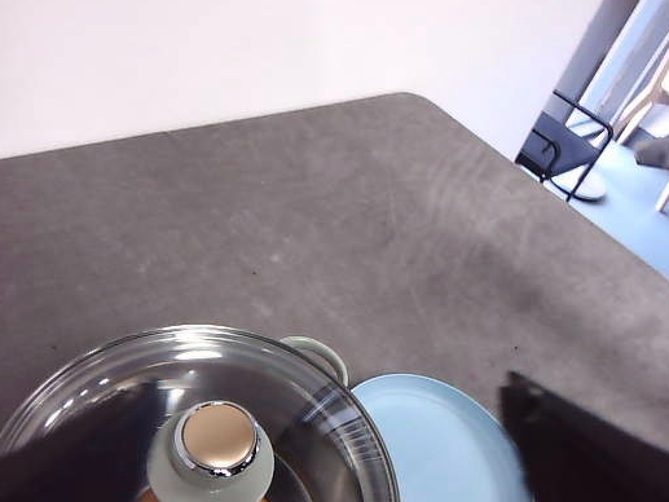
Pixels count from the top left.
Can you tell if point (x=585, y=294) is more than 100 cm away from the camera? no
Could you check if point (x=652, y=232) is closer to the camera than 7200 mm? yes
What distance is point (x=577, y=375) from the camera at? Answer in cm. 71.9 cm from the camera.
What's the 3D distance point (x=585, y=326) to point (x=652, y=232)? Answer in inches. Roughly 96.3 in in a straight line.
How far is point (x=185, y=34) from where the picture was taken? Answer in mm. Looks like 779 mm.
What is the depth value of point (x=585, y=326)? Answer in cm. Point (x=585, y=326) sits about 79.3 cm away.
